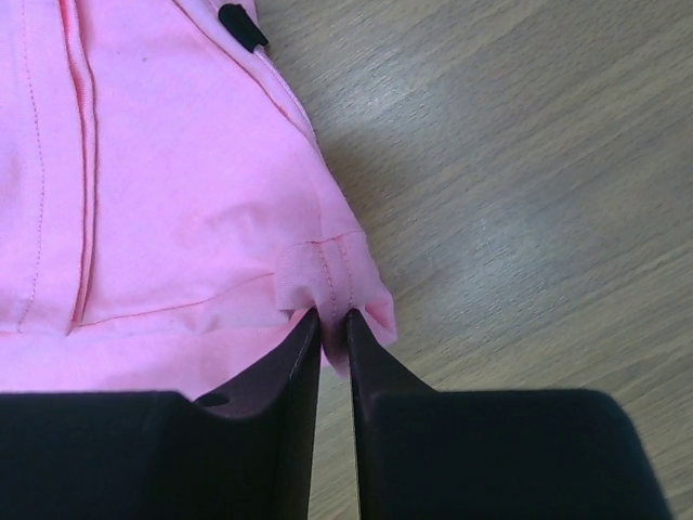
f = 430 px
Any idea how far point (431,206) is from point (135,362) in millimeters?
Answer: 142 mm
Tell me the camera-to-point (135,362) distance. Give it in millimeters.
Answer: 182 mm
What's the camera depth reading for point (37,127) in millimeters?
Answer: 160 mm
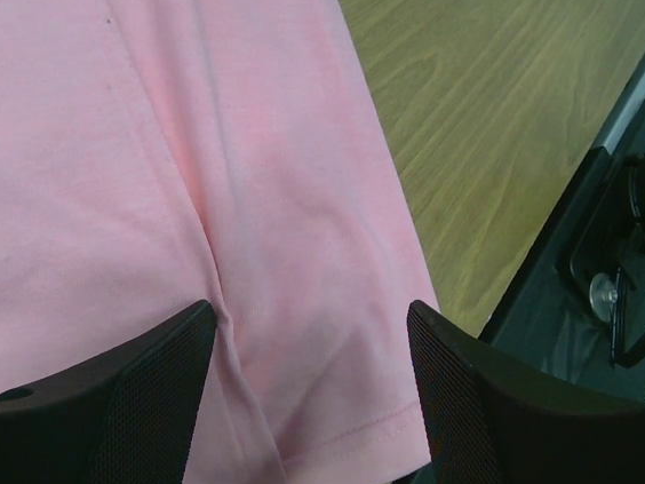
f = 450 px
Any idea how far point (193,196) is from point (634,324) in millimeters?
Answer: 270 mm
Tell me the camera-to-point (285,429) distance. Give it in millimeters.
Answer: 164 mm
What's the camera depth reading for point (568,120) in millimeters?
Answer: 284 mm
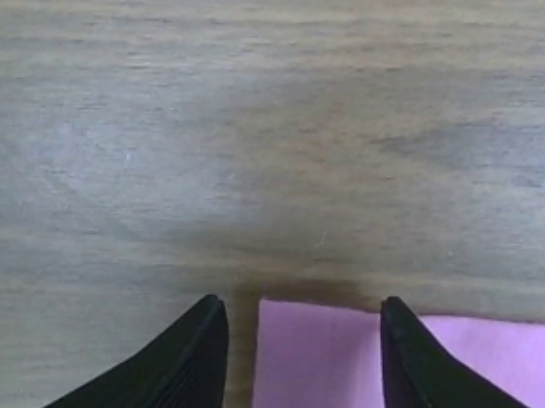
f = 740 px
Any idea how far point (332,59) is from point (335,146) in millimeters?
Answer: 19 mm
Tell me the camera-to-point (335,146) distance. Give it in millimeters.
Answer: 160 mm
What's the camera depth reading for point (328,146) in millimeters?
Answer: 160 mm
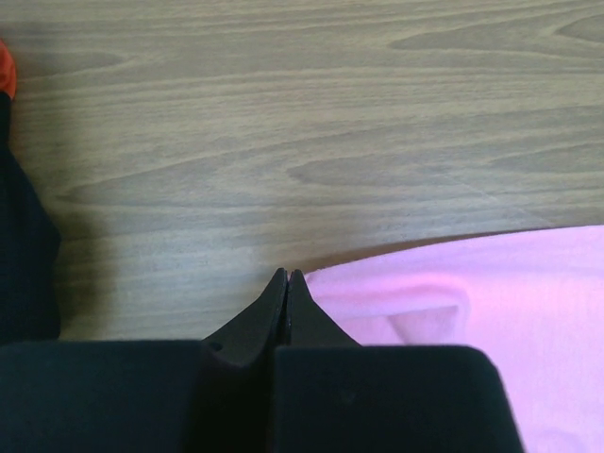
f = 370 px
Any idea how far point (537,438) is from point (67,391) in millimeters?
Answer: 245 mm
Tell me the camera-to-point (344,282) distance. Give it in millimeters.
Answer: 197 mm
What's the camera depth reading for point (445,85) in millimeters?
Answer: 206 mm
